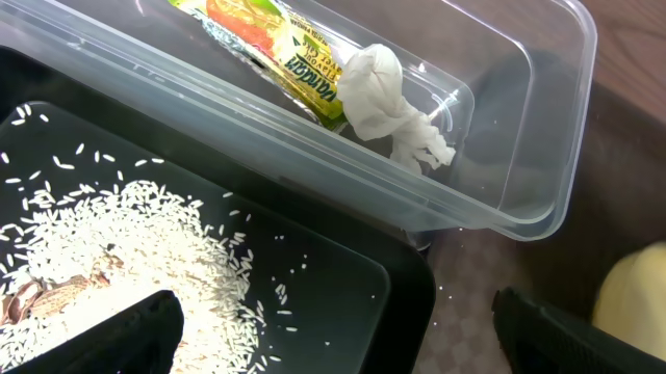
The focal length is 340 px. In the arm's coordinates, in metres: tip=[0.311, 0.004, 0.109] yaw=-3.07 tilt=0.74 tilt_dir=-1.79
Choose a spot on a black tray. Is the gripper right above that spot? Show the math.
Black tray: at (361, 292)
Spot straight below the gripper: (284, 288)
Offset right in the picture: about 0.049 m
Offset up in the picture: about -0.002 m
Picture right, in the arm's axes = (cos(yaw), sin(yaw)) = (cos(-3.07), sin(-3.07)) = (-0.997, -0.072)
Picture up, in the arm's axes = (-sin(yaw), cos(yaw)) = (0.072, -0.997)
Move = offset right * picture right + offset up * picture up = 0.049 * (-0.997, -0.072) + (-0.002) * (0.072, -0.997) = (-0.049, -0.002) m
New position = tip + move = (0.311, 0.004) + (-0.049, -0.002) = (0.262, 0.002) m
Length of the move = sqrt((-0.049)^2 + (-0.002)^2) = 0.049 m
Lined up (within 0.02 m)? 0.049 >= 0.02, so no
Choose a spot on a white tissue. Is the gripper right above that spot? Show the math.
White tissue: at (380, 113)
Spot straight below the gripper: (284, 288)
Offset right in the picture: about 0.044 m
Offset up in the picture: about 0.098 m
Picture right, in the arm's axes = (cos(yaw), sin(yaw)) = (cos(-3.07), sin(-3.07)) = (-0.997, -0.072)
Picture up, in the arm's axes = (-sin(yaw), cos(yaw)) = (0.072, -0.997)
Move = offset right * picture right + offset up * picture up = 0.044 * (-0.997, -0.072) + 0.098 * (0.072, -0.997) = (-0.037, -0.101) m
New position = tip + move = (0.311, 0.004) + (-0.037, -0.101) = (0.274, -0.097) m
Length of the move = sqrt((-0.037)^2 + (-0.101)^2) = 0.108 m
Lined up (within 0.02 m)? 0.108 >= 0.02, so no
